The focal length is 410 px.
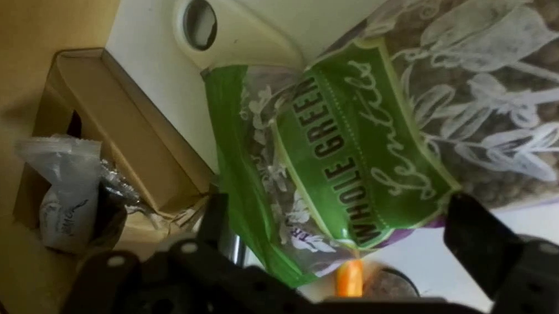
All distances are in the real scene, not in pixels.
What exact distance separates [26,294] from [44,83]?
0.191m

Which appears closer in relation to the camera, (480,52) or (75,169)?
(480,52)

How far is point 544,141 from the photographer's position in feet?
0.421

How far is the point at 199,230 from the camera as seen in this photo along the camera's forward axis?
0.127 m

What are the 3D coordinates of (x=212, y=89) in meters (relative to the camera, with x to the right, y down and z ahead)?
(-0.036, -0.037, 0.220)

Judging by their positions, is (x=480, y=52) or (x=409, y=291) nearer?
(x=480, y=52)

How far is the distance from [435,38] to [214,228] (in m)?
0.098

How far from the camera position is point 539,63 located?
0.125m

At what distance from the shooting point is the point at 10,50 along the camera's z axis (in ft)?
0.850

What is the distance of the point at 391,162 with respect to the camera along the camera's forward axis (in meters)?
0.157

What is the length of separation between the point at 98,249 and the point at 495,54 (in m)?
0.323

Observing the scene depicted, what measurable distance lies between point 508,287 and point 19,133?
34.1 centimetres

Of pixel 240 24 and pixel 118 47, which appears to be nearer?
pixel 240 24

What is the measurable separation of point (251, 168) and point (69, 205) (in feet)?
0.545

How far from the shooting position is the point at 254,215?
0.707ft

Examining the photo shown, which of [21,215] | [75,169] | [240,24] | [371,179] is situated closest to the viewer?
[371,179]

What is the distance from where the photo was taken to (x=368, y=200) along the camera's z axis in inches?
6.60

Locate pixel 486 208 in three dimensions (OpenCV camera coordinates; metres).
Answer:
(0.074, 0.019, 0.150)

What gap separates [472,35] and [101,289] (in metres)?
0.132

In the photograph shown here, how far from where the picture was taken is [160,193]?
26.5cm

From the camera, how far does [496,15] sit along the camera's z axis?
0.130m

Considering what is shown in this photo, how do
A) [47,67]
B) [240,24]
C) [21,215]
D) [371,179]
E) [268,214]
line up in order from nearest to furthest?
[371,179] < [268,214] < [240,24] < [47,67] < [21,215]

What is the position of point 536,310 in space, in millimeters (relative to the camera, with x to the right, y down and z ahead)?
(53, 32, 86)
